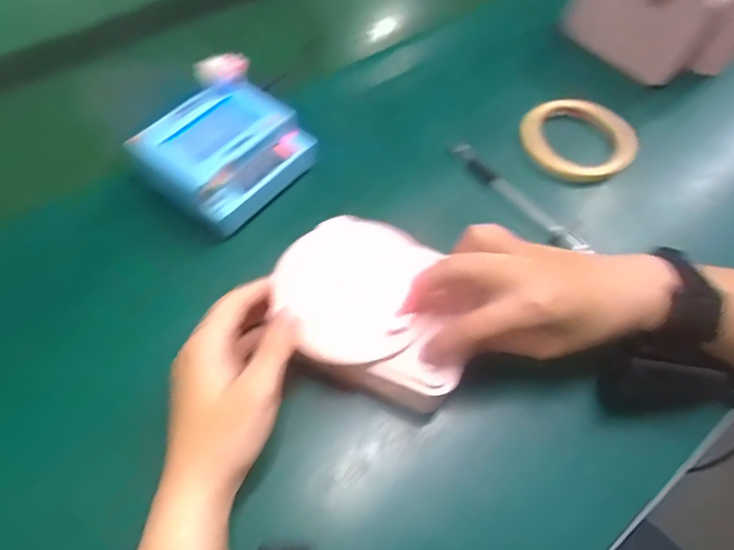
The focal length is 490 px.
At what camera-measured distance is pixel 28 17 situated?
645 mm

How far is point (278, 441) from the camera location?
0.339 m

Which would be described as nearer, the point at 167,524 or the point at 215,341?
the point at 167,524

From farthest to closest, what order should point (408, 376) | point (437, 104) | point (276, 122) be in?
point (437, 104) > point (276, 122) > point (408, 376)

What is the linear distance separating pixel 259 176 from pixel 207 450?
21.3cm

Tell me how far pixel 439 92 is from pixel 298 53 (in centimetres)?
20.1

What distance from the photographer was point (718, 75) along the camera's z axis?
0.653 m

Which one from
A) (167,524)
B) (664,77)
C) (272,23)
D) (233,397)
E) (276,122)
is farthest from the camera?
(664,77)

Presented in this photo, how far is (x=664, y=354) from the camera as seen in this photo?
1.063 ft

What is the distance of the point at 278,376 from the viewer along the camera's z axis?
0.279m

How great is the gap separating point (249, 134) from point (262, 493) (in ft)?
0.856

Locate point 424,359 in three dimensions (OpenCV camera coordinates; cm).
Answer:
(3.6, 5.2, 30.4)

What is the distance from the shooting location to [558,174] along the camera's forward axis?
436 millimetres

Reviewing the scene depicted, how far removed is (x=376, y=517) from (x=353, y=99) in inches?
18.23

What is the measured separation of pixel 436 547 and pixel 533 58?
50.3 centimetres

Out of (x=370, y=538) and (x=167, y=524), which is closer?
(x=167, y=524)

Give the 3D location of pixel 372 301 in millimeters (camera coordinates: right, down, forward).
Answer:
(4, 18, 323)

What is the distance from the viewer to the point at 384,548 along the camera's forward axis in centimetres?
32.8

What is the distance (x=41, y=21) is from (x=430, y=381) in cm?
71.2

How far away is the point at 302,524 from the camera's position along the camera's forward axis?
325 millimetres

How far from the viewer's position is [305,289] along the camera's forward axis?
1.051 ft

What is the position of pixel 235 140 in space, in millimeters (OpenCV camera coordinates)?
(-103, -105, 384)

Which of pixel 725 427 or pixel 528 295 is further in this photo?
pixel 725 427
